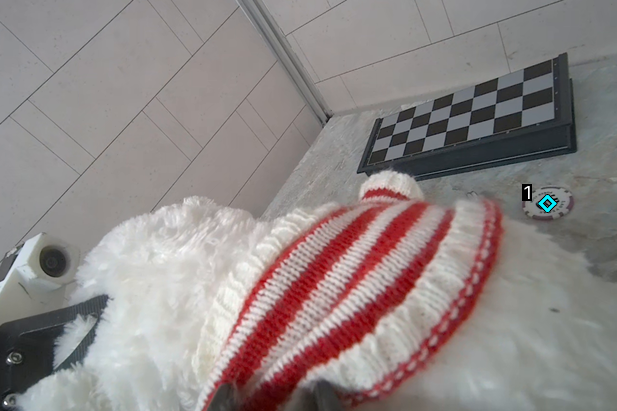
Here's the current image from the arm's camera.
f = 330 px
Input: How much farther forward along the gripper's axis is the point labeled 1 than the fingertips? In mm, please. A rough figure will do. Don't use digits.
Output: Two hundred thirty-eight millimetres
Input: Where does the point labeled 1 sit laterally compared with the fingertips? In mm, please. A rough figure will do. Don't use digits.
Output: Right two hundred ninety millimetres
